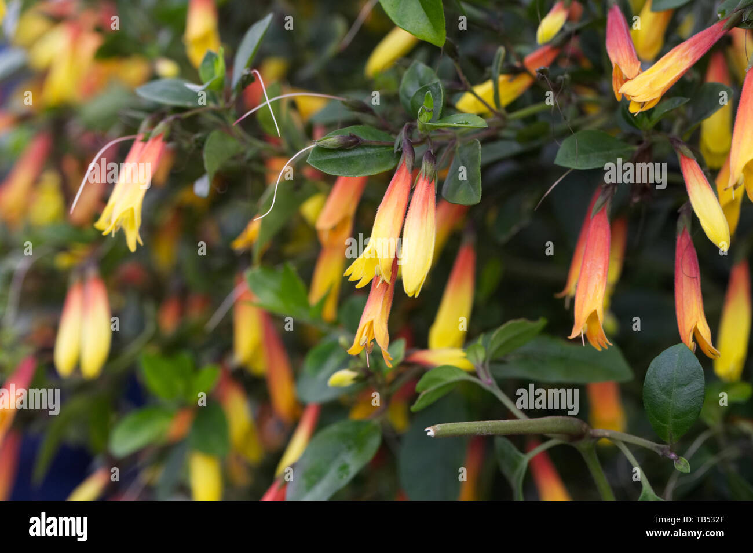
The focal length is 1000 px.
- more distant of the green leaf near (x=563, y=362) / the green stem near (x=512, y=427): the green leaf
- the orange flower tube near (x=592, y=281) actual length: 0.021 meters
